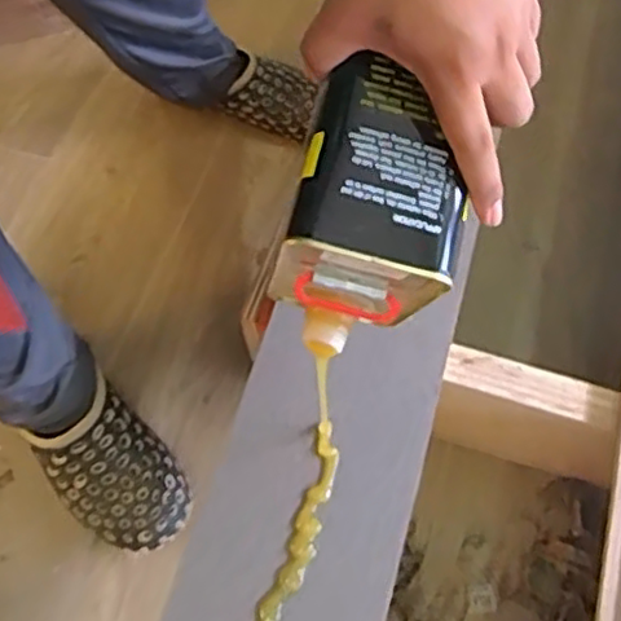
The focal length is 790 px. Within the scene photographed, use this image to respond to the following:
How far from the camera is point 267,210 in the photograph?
103.9cm

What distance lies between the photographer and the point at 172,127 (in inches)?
42.94

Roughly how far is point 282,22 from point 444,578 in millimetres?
843

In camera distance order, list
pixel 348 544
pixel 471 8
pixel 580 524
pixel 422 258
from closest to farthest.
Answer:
pixel 471 8 < pixel 422 258 < pixel 348 544 < pixel 580 524

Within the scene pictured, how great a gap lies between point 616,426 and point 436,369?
171 mm

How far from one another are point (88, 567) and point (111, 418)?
0.15 m

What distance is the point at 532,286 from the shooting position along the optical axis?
100.0cm

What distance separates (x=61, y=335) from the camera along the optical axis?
0.84 meters

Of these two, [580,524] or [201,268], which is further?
[201,268]

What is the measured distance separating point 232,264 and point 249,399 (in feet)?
1.12

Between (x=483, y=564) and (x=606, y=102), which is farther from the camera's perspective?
(x=606, y=102)

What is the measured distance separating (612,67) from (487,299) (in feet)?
1.38

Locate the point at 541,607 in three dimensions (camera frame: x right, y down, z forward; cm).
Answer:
(23.7, 29.7, 84.4)

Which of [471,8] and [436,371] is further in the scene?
[436,371]

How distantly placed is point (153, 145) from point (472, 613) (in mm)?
693

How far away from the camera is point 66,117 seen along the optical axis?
1088 millimetres

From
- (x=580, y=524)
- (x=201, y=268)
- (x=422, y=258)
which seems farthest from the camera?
(x=201, y=268)

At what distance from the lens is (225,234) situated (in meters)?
1.03

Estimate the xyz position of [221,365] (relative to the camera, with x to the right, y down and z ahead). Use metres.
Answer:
(-0.102, 0.060, 0.967)

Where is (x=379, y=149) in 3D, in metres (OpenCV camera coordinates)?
(0.035, -0.081, 0.390)

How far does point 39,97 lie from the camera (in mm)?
1091

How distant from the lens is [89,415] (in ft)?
2.84

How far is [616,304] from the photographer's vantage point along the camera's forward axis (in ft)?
3.08
